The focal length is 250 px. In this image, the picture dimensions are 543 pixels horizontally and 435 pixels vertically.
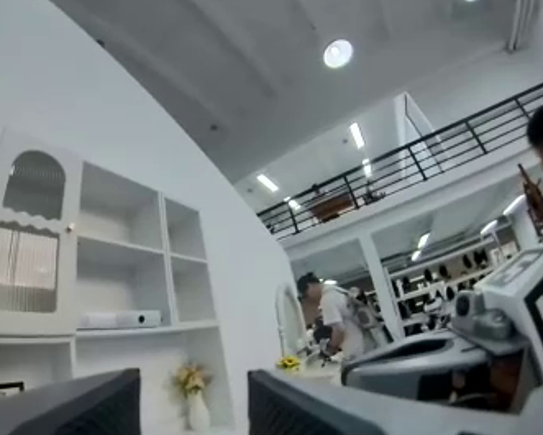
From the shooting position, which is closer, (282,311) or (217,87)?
(282,311)

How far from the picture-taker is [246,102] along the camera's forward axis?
5474 mm

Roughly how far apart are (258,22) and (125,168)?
14.779ft

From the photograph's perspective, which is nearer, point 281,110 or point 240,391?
point 240,391

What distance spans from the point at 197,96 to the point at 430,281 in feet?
19.71

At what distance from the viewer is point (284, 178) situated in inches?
268.34

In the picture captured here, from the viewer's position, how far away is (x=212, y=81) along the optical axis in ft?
15.81

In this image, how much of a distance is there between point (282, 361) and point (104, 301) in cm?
160.6

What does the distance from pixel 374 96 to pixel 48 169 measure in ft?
21.73

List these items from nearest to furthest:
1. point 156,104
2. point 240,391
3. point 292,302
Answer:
point 240,391, point 156,104, point 292,302

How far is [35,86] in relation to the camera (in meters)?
0.87

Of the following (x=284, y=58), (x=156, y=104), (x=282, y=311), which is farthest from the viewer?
(x=284, y=58)

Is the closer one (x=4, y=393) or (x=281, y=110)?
(x=4, y=393)

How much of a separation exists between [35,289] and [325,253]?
198.47 inches

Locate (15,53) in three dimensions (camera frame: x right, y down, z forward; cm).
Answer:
(-132.1, -100.9, 79.0)

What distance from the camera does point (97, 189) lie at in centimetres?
89.6

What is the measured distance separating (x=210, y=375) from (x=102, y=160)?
126.7 cm

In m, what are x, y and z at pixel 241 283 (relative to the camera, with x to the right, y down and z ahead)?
(-0.223, 0.522, 1.914)

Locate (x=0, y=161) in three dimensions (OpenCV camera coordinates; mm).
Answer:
(-756, -198, 443)

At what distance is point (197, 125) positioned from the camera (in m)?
5.50

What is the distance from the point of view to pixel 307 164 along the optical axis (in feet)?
21.92

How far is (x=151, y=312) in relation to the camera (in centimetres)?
75.2

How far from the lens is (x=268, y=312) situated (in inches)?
83.59
